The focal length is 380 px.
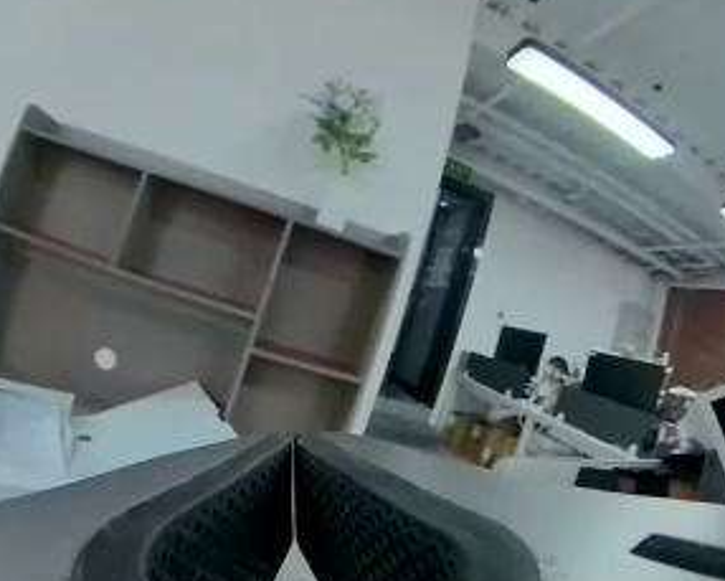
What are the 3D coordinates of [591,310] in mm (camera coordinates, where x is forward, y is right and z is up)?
(4651, 2871, -291)

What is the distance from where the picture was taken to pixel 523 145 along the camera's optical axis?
3.01 meters

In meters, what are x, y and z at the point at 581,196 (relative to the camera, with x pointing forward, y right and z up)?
(3.890, 2.364, 0.941)

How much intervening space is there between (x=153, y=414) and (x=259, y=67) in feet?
2.77

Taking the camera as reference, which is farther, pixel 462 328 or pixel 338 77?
pixel 462 328

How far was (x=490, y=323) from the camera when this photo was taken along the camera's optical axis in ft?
13.64

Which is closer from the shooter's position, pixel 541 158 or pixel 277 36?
pixel 277 36

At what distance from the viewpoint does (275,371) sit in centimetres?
87.0

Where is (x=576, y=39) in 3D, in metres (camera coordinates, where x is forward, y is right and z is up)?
(1.920, 1.332, 1.420)

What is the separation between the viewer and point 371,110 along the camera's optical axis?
74.7cm

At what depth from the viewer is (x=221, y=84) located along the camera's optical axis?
794 millimetres

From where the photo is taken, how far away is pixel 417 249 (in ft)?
3.04

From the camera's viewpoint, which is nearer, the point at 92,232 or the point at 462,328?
the point at 92,232

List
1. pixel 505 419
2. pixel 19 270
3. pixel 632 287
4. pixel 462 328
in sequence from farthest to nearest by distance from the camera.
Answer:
pixel 632 287 → pixel 462 328 → pixel 505 419 → pixel 19 270

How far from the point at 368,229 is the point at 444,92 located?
448 mm

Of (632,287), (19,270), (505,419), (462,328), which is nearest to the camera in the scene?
(19,270)

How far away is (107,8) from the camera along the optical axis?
679 mm

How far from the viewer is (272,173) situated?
2.793ft

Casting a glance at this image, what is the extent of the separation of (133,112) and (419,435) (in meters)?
3.67

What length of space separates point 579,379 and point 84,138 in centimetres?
350.7

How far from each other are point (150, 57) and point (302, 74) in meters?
0.39

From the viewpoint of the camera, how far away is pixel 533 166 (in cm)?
355.6

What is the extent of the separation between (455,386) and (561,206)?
2.23 metres
